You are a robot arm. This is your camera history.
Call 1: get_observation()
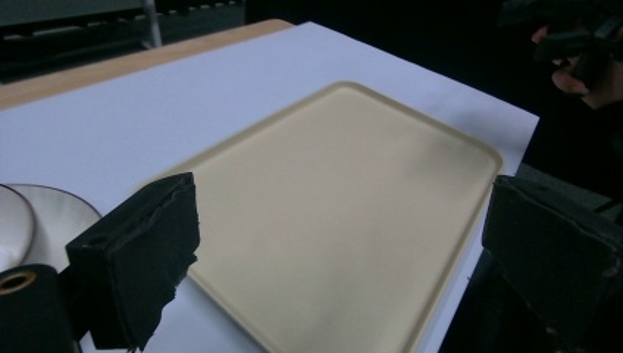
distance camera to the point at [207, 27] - 207.8 cm
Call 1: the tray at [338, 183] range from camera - 34.9 cm
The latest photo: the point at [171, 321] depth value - 22.3 cm
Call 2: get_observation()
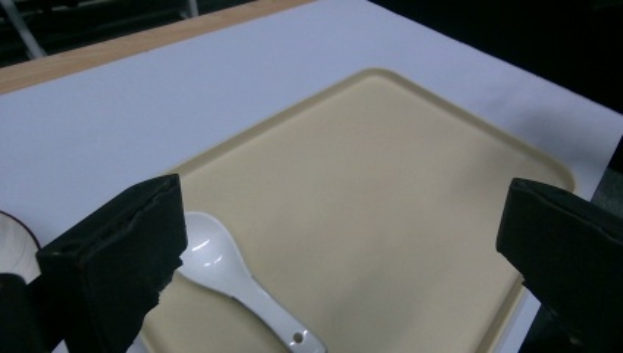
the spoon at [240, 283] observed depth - 22.3 cm
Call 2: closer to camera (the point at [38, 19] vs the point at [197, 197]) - the point at [197, 197]
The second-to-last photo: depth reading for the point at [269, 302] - 24.2 cm
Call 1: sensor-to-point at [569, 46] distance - 30.1 cm
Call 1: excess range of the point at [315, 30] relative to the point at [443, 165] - 28.6 cm
